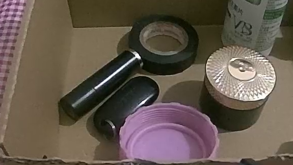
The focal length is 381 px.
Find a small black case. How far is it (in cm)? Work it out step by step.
Position in the image: (126, 108)
Edge pixels: (98, 132), (152, 79)
Span in the image = √((152 − 98)² + (132 − 79)²) = 76 px
True span ≈ 6.5 cm
Depth = focal length × true span / span in the image = 381 × 6.5 / 76 = 32.6 cm
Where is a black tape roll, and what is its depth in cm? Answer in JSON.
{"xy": [163, 44], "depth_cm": 36.2}
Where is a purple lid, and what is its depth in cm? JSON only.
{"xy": [168, 136], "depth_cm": 29.5}
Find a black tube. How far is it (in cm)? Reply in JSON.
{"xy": [101, 85], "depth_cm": 32.1}
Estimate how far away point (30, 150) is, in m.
0.222
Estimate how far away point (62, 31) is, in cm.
33.9
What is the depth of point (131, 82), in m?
0.326
